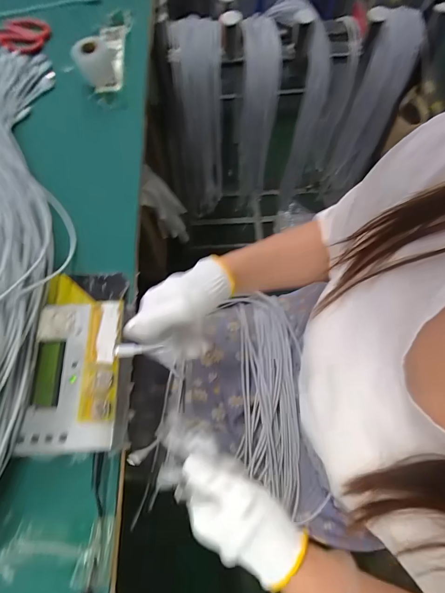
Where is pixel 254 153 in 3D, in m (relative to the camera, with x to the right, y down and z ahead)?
(0.104, -0.468, 1.035)

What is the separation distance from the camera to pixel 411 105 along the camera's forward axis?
693mm

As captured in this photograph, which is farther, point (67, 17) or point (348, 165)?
point (348, 165)

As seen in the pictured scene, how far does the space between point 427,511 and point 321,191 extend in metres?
0.98

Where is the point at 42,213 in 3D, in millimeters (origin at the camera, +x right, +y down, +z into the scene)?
(-222, -102, 391)

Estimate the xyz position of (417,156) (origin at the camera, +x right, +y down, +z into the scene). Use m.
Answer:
(0.147, -0.106, 0.238)

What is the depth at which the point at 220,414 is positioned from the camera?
46.8cm

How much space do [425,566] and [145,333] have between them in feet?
0.90

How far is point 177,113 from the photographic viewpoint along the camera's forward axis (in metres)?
0.79

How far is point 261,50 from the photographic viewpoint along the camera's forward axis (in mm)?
688

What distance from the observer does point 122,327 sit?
322 millimetres

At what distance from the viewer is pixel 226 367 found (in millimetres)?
491

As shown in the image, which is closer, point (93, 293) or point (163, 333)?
point (163, 333)

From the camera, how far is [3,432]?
28.8 centimetres

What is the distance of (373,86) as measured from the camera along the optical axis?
666 millimetres

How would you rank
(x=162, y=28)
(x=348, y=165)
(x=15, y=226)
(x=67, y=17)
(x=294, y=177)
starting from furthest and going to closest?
(x=294, y=177) > (x=348, y=165) > (x=162, y=28) > (x=67, y=17) > (x=15, y=226)

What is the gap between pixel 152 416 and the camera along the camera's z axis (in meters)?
0.44

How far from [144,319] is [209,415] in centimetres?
21.3

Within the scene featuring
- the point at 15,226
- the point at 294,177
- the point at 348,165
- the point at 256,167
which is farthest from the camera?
the point at 256,167

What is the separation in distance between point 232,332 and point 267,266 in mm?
143

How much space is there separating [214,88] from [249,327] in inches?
22.31

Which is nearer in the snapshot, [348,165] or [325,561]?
[325,561]

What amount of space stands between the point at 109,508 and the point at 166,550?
0.55 meters
